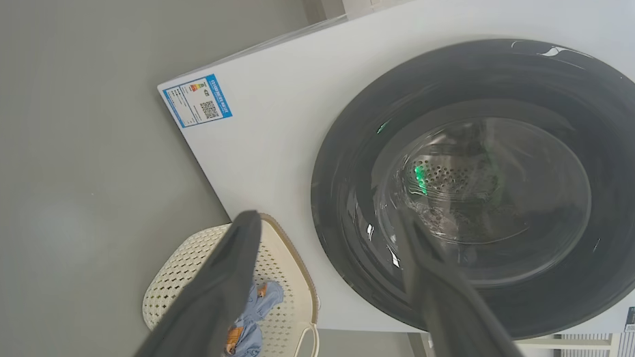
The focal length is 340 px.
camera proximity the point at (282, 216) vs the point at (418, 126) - the point at (418, 126)
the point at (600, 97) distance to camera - 34.6 cm
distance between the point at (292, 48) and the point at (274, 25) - 53.5 cm
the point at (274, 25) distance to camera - 90.1 cm
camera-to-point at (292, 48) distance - 43.3 cm
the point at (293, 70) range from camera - 44.7 cm
